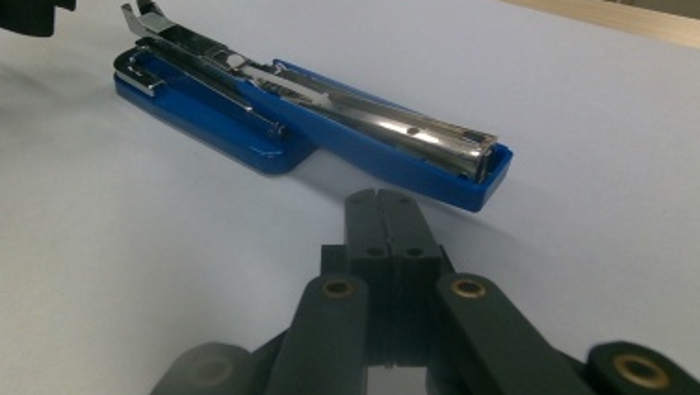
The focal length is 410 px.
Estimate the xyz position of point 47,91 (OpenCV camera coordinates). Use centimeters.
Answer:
(-17.5, -6.1, 22.8)

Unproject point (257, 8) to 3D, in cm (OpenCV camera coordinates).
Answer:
(-6.9, -14.0, 29.6)

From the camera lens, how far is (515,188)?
0.553ft

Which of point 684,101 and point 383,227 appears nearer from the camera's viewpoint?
point 383,227

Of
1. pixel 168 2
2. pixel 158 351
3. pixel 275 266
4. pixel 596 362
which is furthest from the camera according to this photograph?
pixel 168 2

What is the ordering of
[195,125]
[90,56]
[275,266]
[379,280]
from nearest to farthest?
1. [379,280]
2. [275,266]
3. [195,125]
4. [90,56]

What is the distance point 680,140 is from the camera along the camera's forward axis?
18.6 centimetres

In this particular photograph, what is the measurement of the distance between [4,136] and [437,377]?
0.241 metres

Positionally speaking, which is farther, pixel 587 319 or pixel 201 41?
pixel 201 41

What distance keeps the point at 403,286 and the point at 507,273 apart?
8.2 cm

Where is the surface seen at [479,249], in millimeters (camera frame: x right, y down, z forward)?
(47, 19, 148)

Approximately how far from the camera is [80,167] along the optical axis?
0.184m

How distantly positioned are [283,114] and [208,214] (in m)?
0.051

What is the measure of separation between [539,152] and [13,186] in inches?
9.33

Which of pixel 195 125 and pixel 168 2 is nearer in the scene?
pixel 195 125

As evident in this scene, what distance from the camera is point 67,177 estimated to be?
0.180 m

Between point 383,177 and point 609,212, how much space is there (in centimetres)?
9.1

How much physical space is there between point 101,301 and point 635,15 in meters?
0.405

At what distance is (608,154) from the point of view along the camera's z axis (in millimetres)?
180

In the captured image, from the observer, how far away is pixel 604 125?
7.65 inches

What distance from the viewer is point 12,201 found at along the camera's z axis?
171mm

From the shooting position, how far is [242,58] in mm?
186

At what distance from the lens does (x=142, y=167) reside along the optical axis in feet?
0.600
